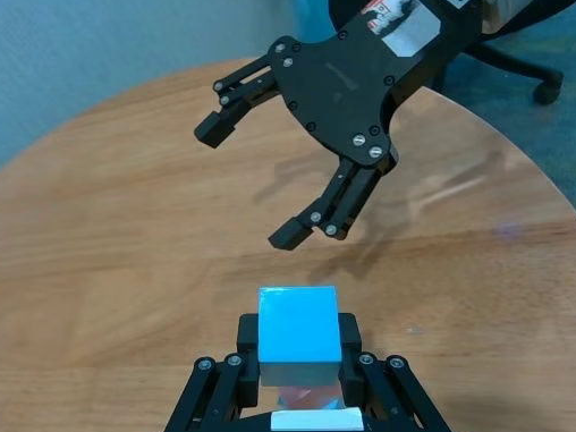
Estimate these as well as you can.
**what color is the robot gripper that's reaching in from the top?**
it's black.

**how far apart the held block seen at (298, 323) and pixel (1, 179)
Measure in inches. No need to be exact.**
17

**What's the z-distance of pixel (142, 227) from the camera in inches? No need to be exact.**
14

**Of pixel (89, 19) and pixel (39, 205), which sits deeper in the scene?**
pixel (89, 19)

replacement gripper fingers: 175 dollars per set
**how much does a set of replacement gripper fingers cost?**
175 dollars

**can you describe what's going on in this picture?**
a gripper at the bottom of the view is holding a bright blue block over a round wooden table. another robot gripper with open fingers reaches in from the top right, and part of a chair base with a caster shows on the floor behind.

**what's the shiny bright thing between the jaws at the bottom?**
it's a blue block held by the gripper.

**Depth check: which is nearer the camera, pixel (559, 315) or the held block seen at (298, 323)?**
held block seen at (298, 323)

